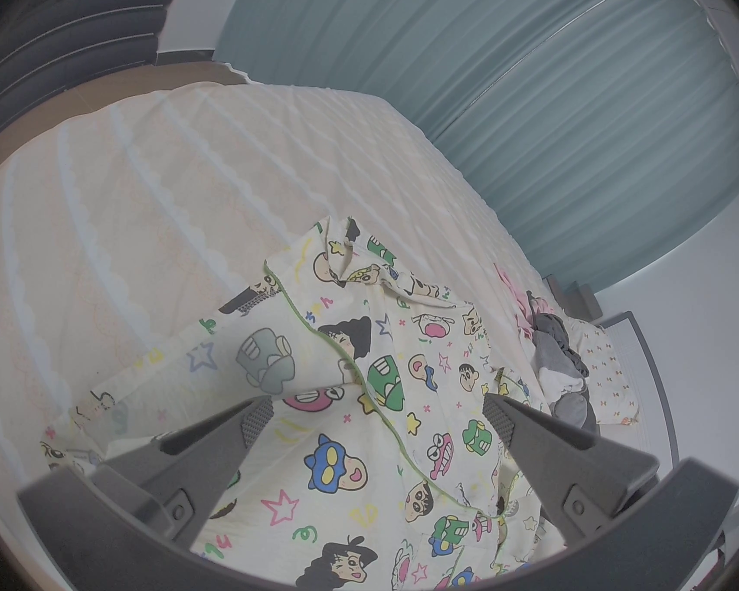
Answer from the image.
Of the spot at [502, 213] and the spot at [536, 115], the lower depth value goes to the spot at [536, 115].
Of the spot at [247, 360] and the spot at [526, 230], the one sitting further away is the spot at [526, 230].
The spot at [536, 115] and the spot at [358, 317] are 139.6 centimetres apart.
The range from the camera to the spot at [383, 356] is 20.6 centimetres.
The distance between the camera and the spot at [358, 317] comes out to 21.2 centimetres.
